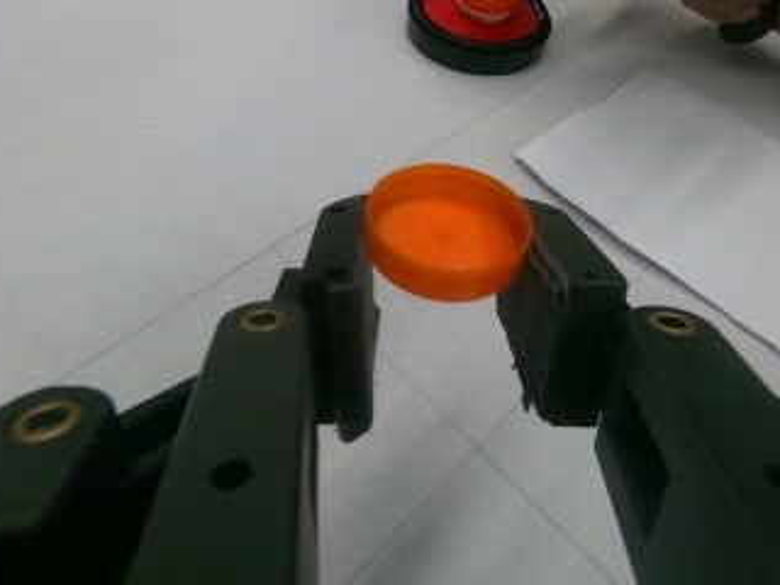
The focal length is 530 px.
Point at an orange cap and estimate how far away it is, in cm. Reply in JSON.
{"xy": [447, 230], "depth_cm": 10.7}
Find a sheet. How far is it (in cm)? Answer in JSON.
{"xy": [739, 220], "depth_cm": 20.6}
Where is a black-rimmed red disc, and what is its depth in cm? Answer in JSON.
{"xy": [478, 25], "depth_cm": 24.3}
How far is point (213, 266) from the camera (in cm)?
17.3
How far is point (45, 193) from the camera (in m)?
0.18
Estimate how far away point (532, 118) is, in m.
0.23
